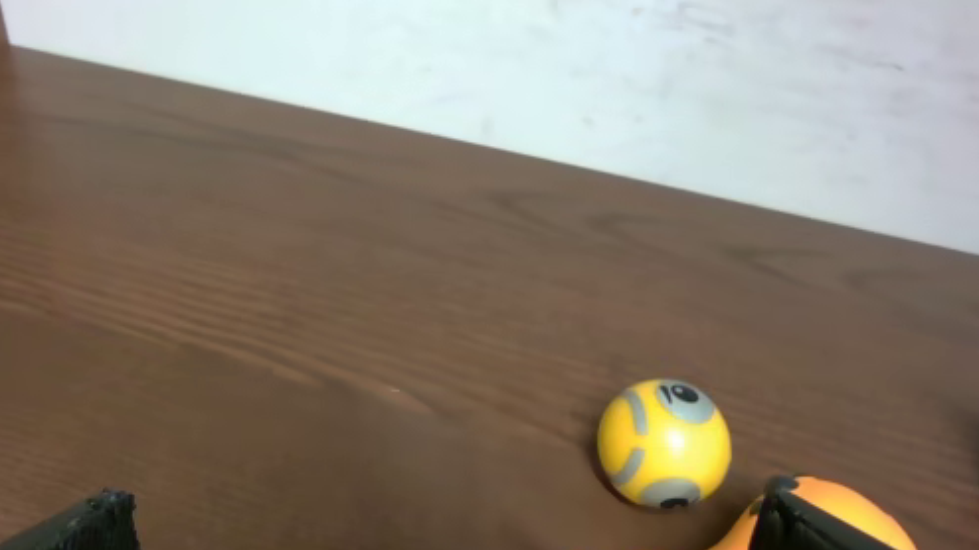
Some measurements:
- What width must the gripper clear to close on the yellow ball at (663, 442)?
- 56 mm
